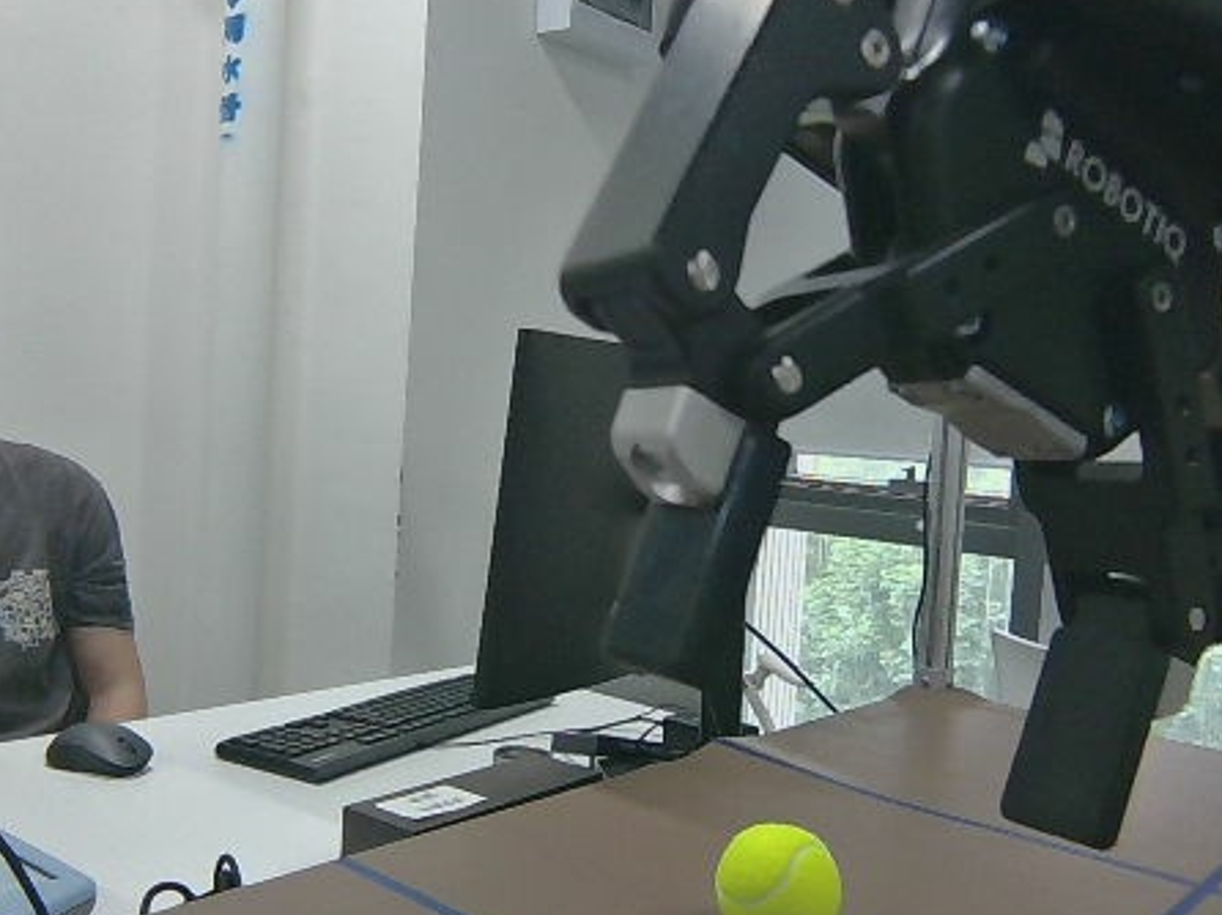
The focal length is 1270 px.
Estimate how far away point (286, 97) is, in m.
2.60
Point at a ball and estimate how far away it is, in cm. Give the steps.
Location: (782, 891)
Edges: (716, 887), (839, 887)
Size in the image = 839 - 716 = 123 px
Real size ≈ 6.6 cm
Depth = focal length × real size / size in the image = 1270 × 6.6 / 123 = 68.1 cm
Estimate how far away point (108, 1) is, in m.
2.59
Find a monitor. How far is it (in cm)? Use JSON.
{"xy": [568, 519], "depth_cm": 111.2}
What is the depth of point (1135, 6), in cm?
19.0
